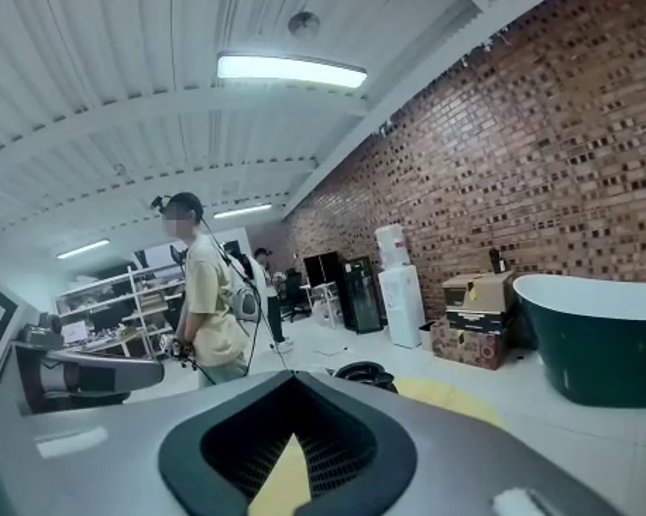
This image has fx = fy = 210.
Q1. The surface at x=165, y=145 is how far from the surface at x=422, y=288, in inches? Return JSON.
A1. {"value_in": 134.7}

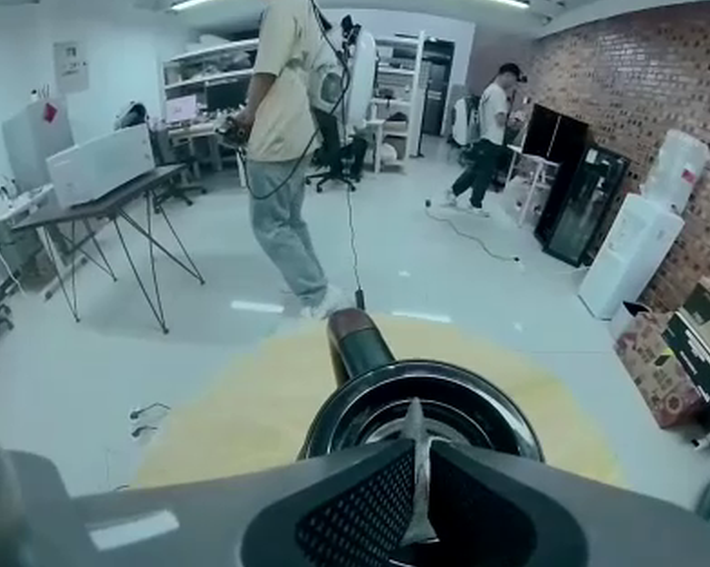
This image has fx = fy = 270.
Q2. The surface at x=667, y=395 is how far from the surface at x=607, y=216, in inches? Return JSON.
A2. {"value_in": 63.5}

